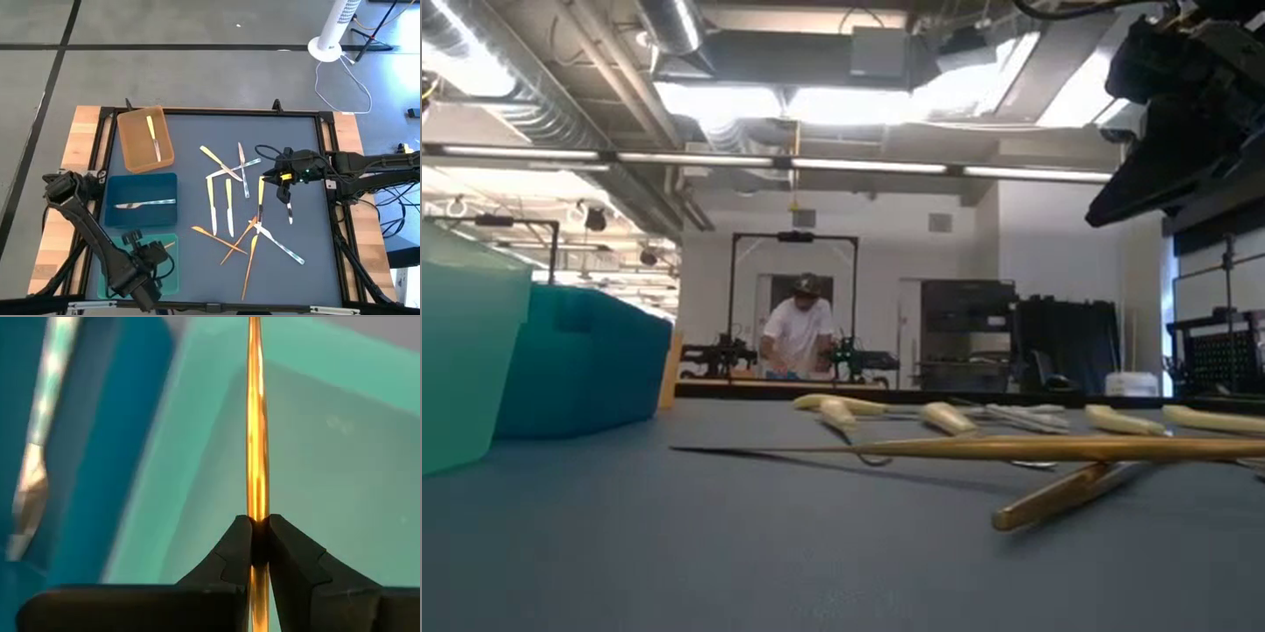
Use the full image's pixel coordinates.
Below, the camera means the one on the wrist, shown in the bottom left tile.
- i need the depth for the surface at (46, 555)
Report lengths in cm. Roughly is fine. Answer in a sentence.
- The z-distance from the camera to the surface at (46, 555) is 27 cm.
- i need the depth for the surface at (24, 449)
Report lengths in cm. Roughly is fine. Answer in a sentence.
- The z-distance from the camera to the surface at (24, 449) is 26 cm.
- i need the depth for the surface at (326, 552)
Report lengths in cm. Roughly is fine. Answer in a sentence.
- The z-distance from the camera to the surface at (326, 552) is 7 cm.
- i need the depth for the surface at (86, 563)
Report lengths in cm. Roughly is fine. Answer in a sentence.
- The z-distance from the camera to the surface at (86, 563) is 21 cm.
- i need the depth for the surface at (19, 570)
Report lengths in cm. Roughly is fine. Answer in a sentence.
- The z-distance from the camera to the surface at (19, 570) is 26 cm.
- i need the depth for the surface at (349, 450)
Report lengths in cm. Roughly is fine. Answer in a sentence.
- The z-distance from the camera to the surface at (349, 450) is 18 cm.
- How far away from the viewer does the surface at (80, 382) sit in cm? Roughly is fine. Answer in a sentence.
- The picture puts the surface at (80, 382) at a depth of 23 cm.
- How far do you reckon the surface at (24, 449) is from the surface at (46, 555) in cm? Roughly is fine. Answer in a sentence.
- As the crow flies, the surface at (24, 449) to the surface at (46, 555) is 10 cm.
